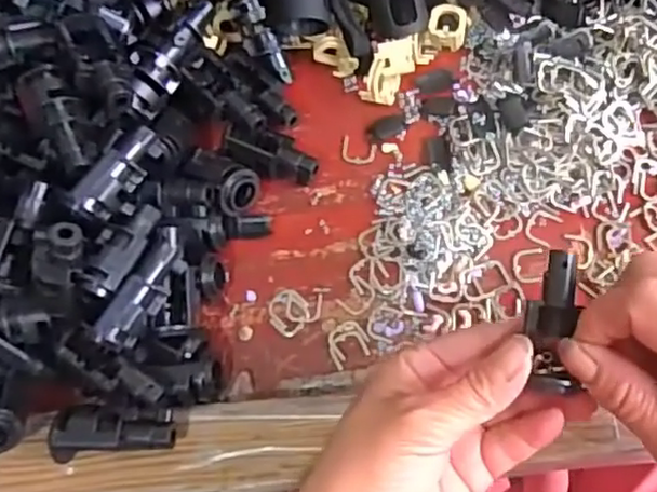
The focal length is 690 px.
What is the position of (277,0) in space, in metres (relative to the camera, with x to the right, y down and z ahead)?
(-0.026, -0.137, 0.390)

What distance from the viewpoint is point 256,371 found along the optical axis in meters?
0.379

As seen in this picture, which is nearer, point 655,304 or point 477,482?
point 655,304

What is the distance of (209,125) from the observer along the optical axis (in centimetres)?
41.9

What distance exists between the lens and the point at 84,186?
34.6cm

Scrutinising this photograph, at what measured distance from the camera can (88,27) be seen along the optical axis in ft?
1.203

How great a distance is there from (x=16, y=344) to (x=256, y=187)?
13.8 centimetres

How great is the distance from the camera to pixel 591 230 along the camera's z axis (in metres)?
0.364

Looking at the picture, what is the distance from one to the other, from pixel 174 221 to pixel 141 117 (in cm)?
5.6

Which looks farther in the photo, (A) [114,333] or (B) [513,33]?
(B) [513,33]

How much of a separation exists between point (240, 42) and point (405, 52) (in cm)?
9.7

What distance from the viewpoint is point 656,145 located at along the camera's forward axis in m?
0.366

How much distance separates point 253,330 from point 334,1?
18.9 centimetres

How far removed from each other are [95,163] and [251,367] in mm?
128

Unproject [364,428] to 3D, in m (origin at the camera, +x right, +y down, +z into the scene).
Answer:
(0.014, 0.066, 0.255)

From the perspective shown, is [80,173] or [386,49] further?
[386,49]

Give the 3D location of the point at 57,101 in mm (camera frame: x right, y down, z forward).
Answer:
(-125, -69, 353)

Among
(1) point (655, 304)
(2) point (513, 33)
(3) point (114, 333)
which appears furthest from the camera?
(2) point (513, 33)

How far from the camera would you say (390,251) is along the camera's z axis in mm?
380

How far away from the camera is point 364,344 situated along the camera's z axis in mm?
370

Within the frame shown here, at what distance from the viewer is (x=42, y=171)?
1.186 ft

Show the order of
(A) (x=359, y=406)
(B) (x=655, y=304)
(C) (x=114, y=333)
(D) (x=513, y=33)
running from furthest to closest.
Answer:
(D) (x=513, y=33) > (C) (x=114, y=333) > (A) (x=359, y=406) > (B) (x=655, y=304)

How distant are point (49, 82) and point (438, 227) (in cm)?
20.3
